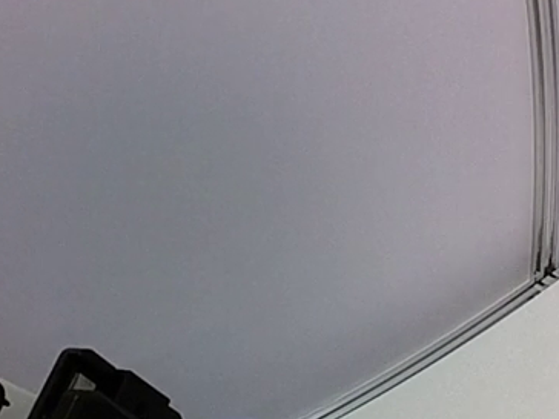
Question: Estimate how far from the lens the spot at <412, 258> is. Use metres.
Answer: The depth is 0.646 metres.

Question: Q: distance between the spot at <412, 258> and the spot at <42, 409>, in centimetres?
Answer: Roughly 54.3 centimetres.

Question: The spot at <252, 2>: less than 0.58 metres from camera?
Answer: yes

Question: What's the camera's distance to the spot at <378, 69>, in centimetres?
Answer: About 53.6 centimetres from the camera.

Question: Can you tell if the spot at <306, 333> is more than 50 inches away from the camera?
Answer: no

